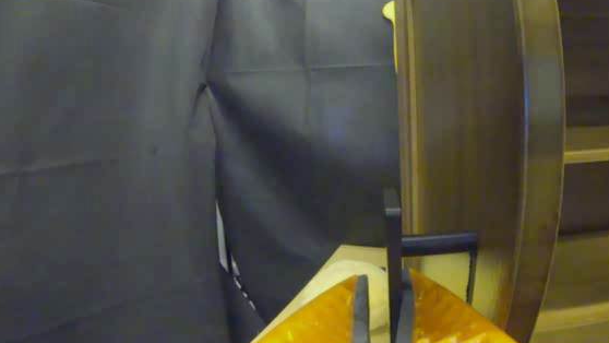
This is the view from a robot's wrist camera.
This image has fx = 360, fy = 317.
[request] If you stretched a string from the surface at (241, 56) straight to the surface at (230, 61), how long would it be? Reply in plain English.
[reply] The segment joining the surface at (241, 56) and the surface at (230, 61) has a length of 4.2 centimeters.
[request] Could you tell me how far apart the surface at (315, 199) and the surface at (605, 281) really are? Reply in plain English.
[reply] Measured in 3D, the distance from the surface at (315, 199) to the surface at (605, 281) is 80.8 centimeters.
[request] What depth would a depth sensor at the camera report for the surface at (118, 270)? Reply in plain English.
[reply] From where the picture was taken, the surface at (118, 270) is about 75.6 centimeters away.
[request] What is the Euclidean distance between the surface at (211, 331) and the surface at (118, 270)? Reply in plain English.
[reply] Straight-line distance, the surface at (211, 331) to the surface at (118, 270): 36.9 centimeters.
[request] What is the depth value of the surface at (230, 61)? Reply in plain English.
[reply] The camera is separated from the surface at (230, 61) by 103.0 centimeters.
